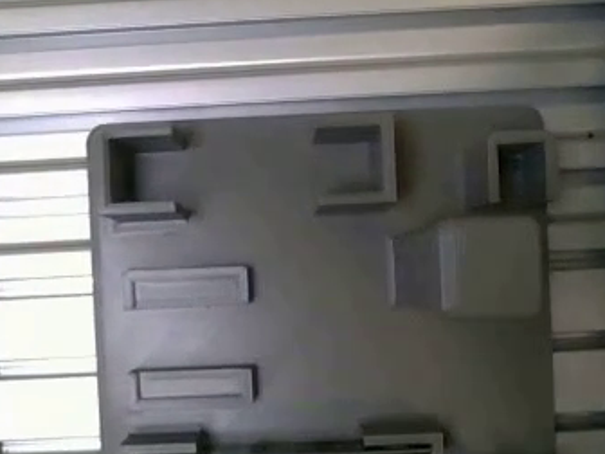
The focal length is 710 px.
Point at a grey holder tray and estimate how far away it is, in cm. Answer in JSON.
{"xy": [323, 290], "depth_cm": 33.5}
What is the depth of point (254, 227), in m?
0.34
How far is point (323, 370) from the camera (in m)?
0.34
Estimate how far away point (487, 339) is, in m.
0.34
